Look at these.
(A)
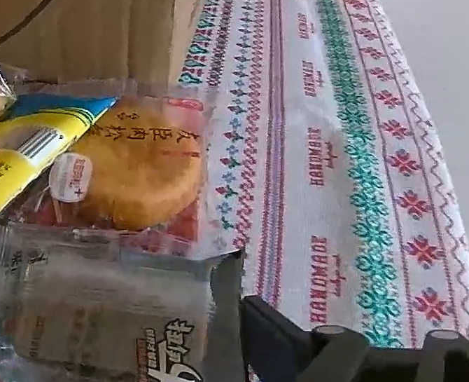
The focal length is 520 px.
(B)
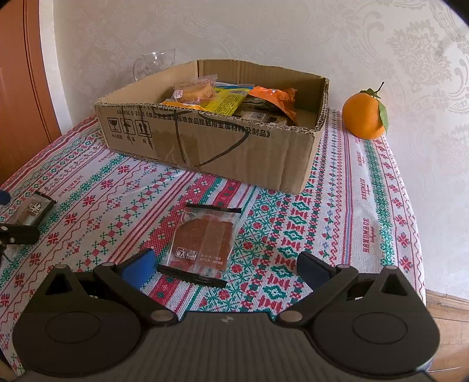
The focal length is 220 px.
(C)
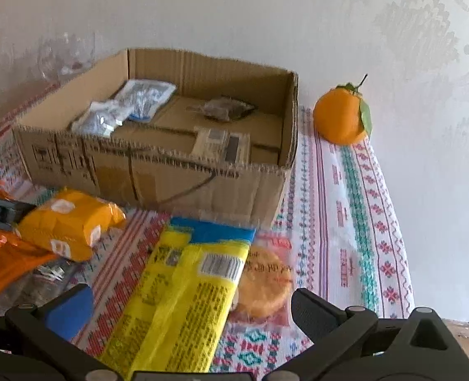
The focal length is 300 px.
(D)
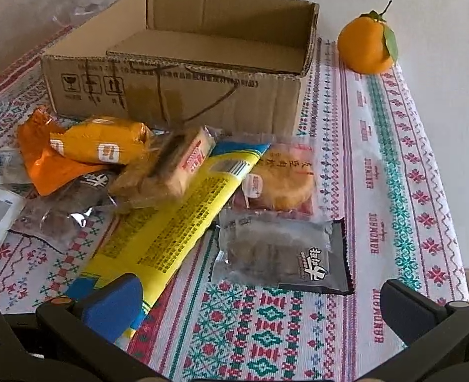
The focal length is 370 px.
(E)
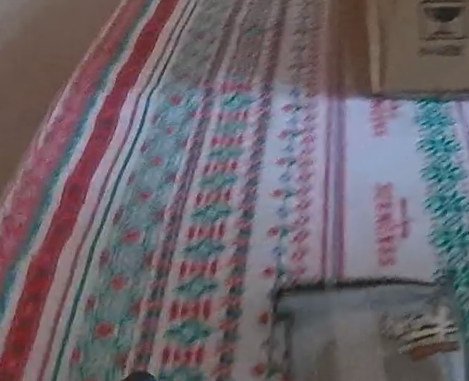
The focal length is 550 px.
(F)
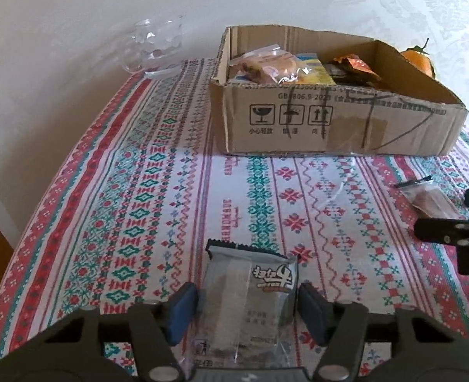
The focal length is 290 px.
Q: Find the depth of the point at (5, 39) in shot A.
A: ~214mm
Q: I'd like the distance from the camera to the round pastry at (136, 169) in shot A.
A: ~185mm
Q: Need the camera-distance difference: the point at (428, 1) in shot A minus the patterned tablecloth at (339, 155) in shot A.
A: ~245mm
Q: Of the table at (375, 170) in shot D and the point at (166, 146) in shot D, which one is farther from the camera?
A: the table at (375, 170) in shot D
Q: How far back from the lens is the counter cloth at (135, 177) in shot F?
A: ~248mm
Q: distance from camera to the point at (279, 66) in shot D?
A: ~419mm
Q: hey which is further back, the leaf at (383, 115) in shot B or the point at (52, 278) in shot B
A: the leaf at (383, 115) in shot B
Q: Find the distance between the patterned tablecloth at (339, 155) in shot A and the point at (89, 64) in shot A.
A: ~124mm
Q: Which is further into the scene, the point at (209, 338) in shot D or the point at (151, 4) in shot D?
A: the point at (151, 4) in shot D
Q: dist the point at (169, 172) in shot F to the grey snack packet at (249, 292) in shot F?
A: ~149mm
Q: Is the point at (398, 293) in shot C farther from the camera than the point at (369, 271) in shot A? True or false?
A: true
